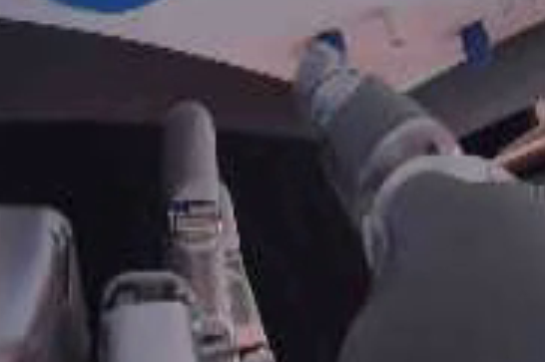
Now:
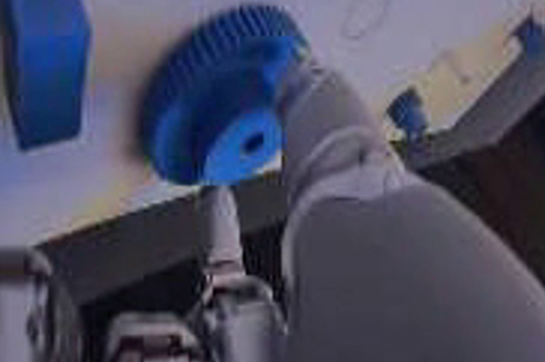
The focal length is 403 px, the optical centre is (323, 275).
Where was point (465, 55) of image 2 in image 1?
[404, 22]
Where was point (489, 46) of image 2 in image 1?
[431, 27]
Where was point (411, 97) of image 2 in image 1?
[336, 40]
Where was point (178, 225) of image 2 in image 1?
[50, 72]
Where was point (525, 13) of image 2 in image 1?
[476, 14]
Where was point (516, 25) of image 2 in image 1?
[464, 22]
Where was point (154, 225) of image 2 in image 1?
[22, 59]
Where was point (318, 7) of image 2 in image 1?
out of view
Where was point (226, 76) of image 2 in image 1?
out of view
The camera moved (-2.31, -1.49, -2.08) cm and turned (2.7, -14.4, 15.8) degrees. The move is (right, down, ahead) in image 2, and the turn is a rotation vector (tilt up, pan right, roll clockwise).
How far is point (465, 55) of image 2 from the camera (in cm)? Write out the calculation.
Same point in image 1: (404, 22)
Lens distortion: too large to triangulate
Estimated depth ≈ 24.4 cm
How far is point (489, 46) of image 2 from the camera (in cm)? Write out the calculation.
Same point in image 1: (431, 27)
Lens distortion: too large to triangulate
Estimated depth ≈ 25.7 cm
